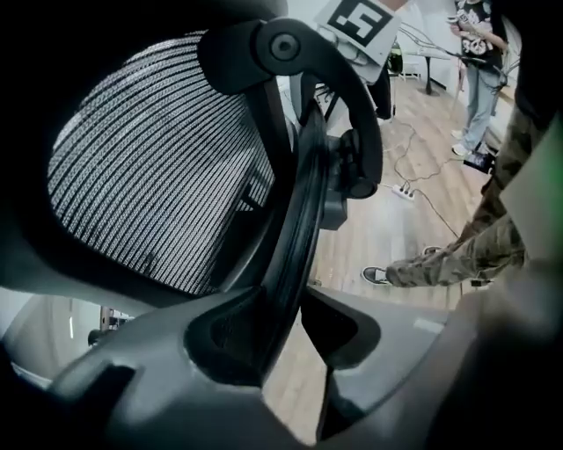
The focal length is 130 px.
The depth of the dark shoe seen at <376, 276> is 68.3 centimeters.
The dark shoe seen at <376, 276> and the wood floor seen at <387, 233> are 30.0 centimeters apart.
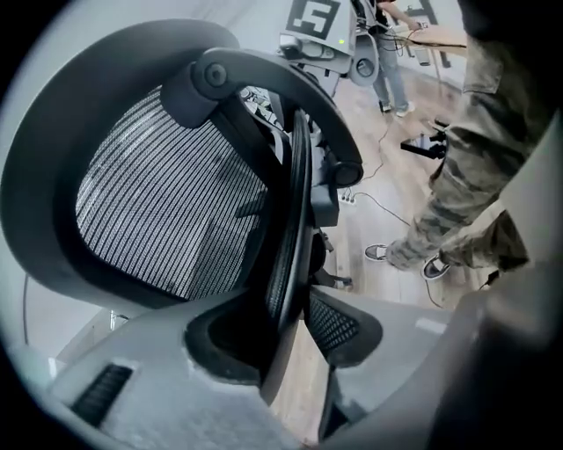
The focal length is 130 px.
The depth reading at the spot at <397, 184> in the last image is 76.0 centimeters.
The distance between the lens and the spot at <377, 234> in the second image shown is 75.9 centimeters.
